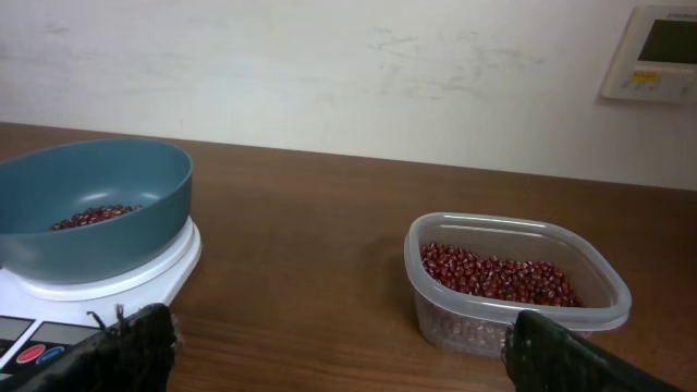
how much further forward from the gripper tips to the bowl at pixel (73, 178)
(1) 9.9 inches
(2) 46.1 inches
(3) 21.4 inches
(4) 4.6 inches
1

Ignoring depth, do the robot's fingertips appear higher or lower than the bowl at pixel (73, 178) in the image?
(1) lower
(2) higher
1

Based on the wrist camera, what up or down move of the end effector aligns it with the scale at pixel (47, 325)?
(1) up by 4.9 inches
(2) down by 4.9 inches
2

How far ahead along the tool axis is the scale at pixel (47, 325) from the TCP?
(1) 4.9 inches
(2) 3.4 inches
1

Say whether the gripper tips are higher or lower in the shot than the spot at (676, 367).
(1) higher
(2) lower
1

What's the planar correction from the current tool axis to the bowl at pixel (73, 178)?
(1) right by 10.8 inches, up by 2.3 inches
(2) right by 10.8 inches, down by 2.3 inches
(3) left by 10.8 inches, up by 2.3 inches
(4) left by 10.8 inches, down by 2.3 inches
4

